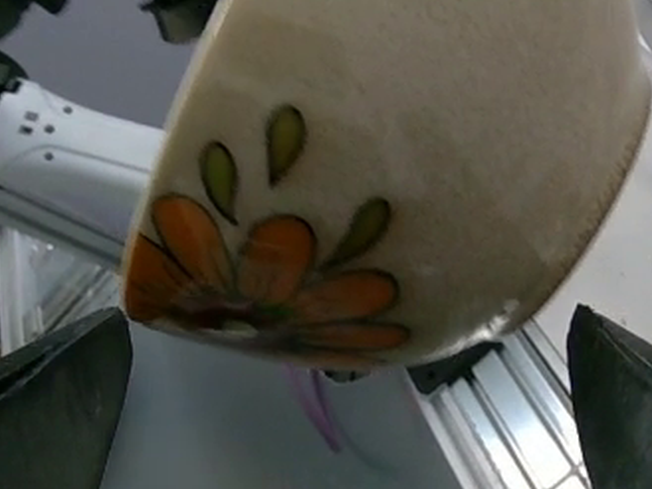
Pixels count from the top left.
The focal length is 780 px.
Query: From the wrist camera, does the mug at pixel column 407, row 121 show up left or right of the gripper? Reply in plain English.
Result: With respect to the fingers, the mug at pixel column 407, row 121 is located on the right.
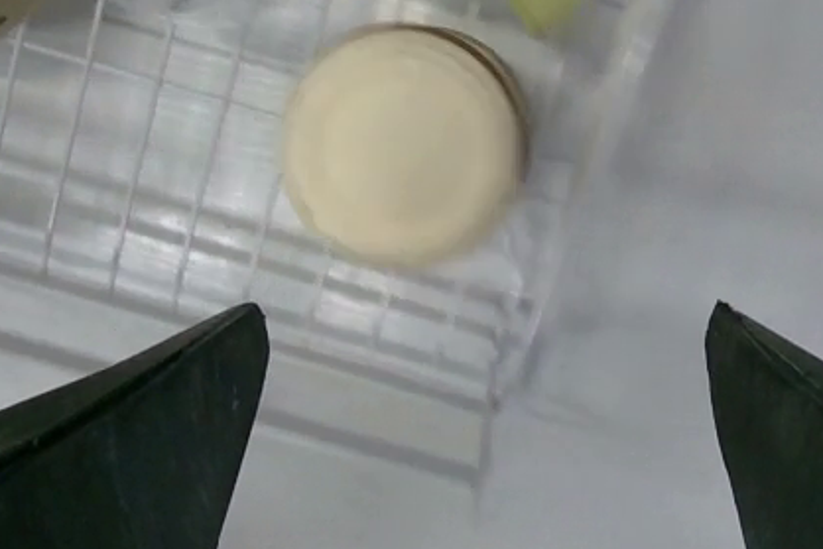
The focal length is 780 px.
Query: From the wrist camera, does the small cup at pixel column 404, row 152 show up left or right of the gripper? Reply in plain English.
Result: With respect to the fingers, the small cup at pixel column 404, row 152 is located on the left.
